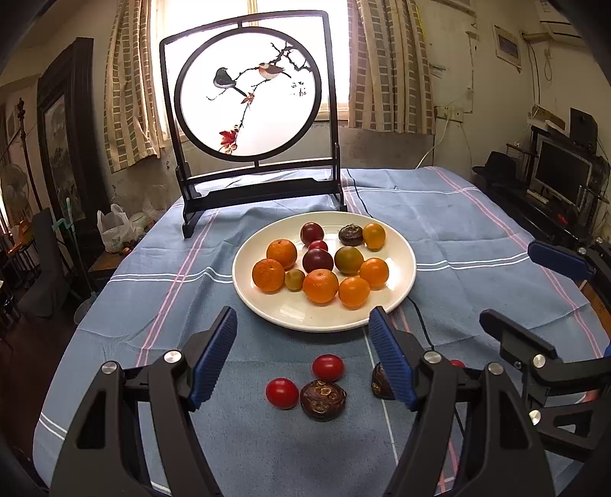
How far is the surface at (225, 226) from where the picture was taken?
~472 mm

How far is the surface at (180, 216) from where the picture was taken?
~530 mm

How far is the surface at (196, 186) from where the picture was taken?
~693 mm

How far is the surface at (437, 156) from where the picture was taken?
~1049 mm

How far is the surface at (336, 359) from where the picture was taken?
~205 mm

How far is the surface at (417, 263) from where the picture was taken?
~337 mm

